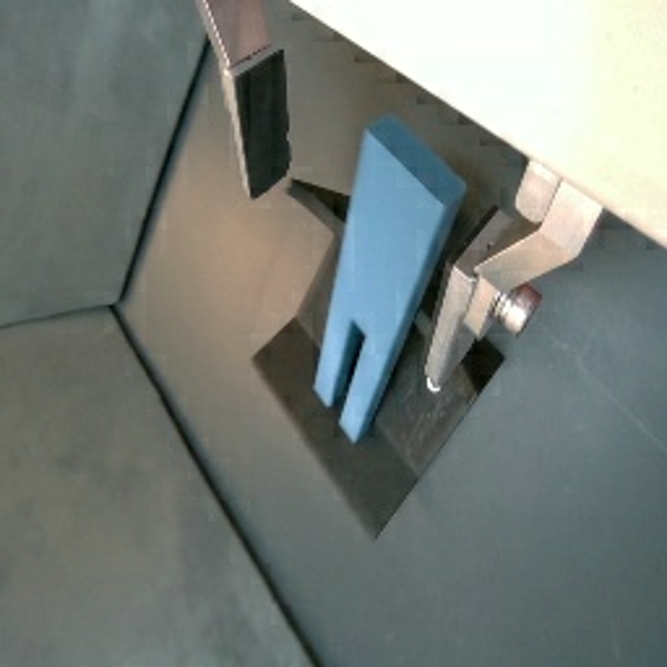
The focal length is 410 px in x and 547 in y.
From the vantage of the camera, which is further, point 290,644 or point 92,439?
point 92,439

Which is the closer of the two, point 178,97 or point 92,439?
point 178,97

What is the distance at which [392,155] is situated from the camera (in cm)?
14.8

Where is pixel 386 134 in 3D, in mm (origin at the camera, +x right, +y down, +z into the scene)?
(23, -56, 153)

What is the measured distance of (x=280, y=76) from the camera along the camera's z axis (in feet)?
0.459

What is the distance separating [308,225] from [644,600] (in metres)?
0.253

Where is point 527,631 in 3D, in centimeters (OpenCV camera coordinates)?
(11.8, 13.1, 23.6)

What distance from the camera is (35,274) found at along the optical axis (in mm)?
390

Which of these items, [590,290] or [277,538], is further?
[277,538]

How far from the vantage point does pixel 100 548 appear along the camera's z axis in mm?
337

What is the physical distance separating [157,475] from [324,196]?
0.252 meters

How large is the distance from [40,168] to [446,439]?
14.63 inches

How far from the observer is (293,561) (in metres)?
0.325

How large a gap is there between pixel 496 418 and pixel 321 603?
175 mm

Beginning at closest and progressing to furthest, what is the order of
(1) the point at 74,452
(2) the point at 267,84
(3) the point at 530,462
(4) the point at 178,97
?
1. (2) the point at 267,84
2. (3) the point at 530,462
3. (4) the point at 178,97
4. (1) the point at 74,452

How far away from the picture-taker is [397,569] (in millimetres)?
277

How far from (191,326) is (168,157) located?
11.5 cm

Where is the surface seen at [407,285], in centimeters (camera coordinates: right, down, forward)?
(3.4, -1.5, 16.8)

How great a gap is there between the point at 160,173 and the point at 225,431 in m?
0.183

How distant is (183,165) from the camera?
352 millimetres

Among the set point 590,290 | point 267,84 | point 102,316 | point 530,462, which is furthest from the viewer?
point 102,316

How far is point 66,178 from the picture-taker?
35.5cm

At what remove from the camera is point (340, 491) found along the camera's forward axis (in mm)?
252
